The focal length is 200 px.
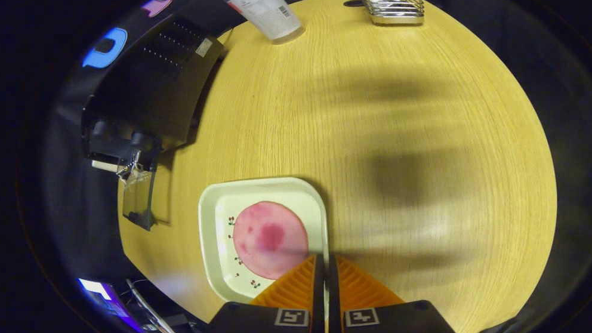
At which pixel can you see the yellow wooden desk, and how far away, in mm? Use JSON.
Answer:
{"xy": [416, 106], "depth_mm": 129}

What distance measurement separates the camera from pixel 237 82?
9.80 inches

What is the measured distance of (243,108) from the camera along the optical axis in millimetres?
224

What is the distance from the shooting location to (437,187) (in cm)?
11.0

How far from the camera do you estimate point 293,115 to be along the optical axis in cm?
18.4

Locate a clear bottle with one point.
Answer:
(264, 8)

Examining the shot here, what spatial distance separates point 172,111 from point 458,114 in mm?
312

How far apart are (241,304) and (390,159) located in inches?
5.54

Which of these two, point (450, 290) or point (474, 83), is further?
point (474, 83)

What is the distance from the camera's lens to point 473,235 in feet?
0.28

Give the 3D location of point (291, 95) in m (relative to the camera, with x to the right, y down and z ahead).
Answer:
(-0.007, -0.084, 0.191)

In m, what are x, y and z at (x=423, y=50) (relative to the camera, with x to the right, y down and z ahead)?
(0.120, -0.142, 0.132)

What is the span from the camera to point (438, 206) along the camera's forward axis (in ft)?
0.35

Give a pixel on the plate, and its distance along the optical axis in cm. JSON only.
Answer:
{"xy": [219, 208], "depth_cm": 20.7}

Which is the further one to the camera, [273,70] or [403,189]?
[273,70]

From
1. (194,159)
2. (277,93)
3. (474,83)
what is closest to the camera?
(474,83)

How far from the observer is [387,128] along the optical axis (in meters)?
0.14

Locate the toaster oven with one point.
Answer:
[154,88]

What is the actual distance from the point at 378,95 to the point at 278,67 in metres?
0.14

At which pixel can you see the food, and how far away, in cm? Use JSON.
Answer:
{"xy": [268, 239], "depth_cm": 16.6}

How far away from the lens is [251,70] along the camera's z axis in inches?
9.51

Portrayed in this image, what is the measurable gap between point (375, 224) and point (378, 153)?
0.06m
